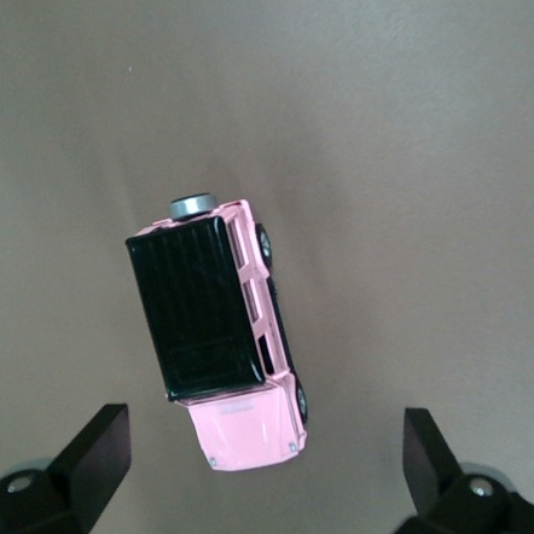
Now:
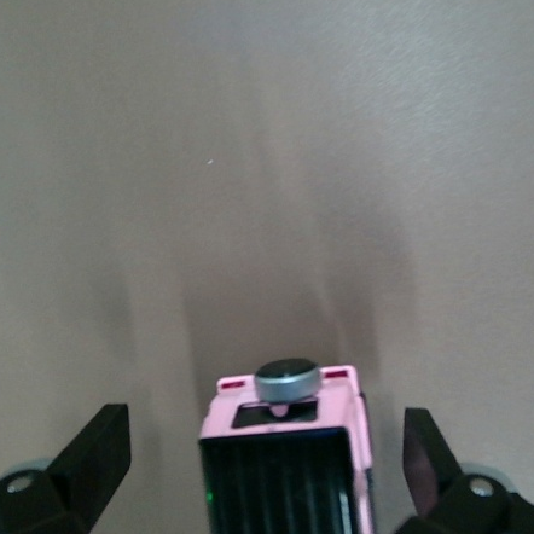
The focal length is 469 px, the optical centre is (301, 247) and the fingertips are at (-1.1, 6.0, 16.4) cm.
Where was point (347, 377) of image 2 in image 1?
[240, 206]
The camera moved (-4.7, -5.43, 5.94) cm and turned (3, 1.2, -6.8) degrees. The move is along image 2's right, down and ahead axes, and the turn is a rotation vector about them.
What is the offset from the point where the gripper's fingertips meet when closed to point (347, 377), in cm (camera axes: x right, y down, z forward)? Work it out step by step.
In image 1: (240, 206)
Lens distortion: small
Corrected for the turn = (240, 206) rotated by (-3, -1.2, 6.8) degrees = (234, 223)
Shift in y = 223 - 377 = -154 px
Pixels from centre = 223 - 247 = -24 px
Depth = (focal length * move down - pixels from centre * move ahead) / shift = (469 * (-5.43) - (-24) * 5.94) / (-154) = (-2546.67 - (-142.56)) / (-154) = -2404.11 / (-154) = 15.6 cm
Right of the camera = (x - centre x) * depth / focal length = (347 - 301) * 15.6 / 469 = 1.5 cm
Down from the camera = (y - centre y) * depth / focal length = (377 - 247) * 15.6 / 469 = 4.3 cm
From the fingertips = (right, down, depth) - fingertips = (1.5, 4.3, 15.6) - (-1.1, 6.0, 16.4) = (2.6, -1.7, -0.8) cm
Between the fingers? maybe
